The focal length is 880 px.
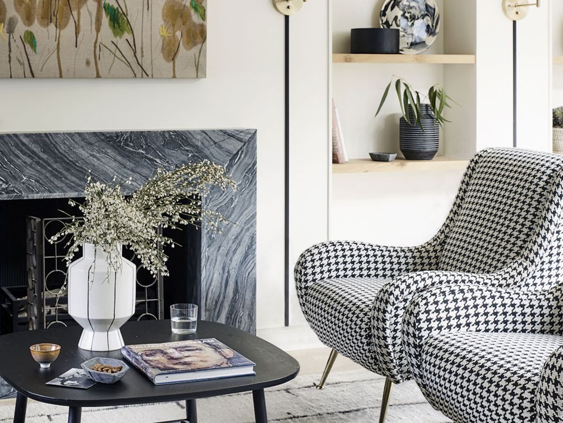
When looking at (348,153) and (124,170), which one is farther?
(348,153)

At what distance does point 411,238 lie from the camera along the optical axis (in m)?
4.45

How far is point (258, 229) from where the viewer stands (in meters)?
3.86

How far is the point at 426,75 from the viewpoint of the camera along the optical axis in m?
4.44

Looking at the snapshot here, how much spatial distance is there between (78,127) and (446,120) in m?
1.70

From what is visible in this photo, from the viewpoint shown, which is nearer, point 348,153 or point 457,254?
point 457,254

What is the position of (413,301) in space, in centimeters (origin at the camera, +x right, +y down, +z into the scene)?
(37, 25, 247)

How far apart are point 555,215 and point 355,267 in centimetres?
79

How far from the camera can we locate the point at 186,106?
371 centimetres

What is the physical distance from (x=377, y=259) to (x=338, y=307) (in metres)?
0.44

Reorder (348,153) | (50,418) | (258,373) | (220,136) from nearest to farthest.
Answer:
(258,373) < (50,418) < (220,136) < (348,153)

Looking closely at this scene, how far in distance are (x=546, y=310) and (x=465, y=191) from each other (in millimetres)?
772

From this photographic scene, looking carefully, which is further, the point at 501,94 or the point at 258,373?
the point at 501,94

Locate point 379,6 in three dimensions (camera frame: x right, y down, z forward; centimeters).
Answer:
(48, -101, 433)

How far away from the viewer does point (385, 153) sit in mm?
4346

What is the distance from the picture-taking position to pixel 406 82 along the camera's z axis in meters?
4.40

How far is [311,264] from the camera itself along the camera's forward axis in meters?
3.21

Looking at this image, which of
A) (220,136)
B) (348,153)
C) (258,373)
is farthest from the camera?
(348,153)

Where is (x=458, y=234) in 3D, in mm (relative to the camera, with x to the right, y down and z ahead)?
(646, 83, 3196)

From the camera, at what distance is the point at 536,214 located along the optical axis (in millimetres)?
2874

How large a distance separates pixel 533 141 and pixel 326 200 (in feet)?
3.74

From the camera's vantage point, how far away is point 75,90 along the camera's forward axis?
357 centimetres

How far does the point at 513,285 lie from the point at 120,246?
1.25m
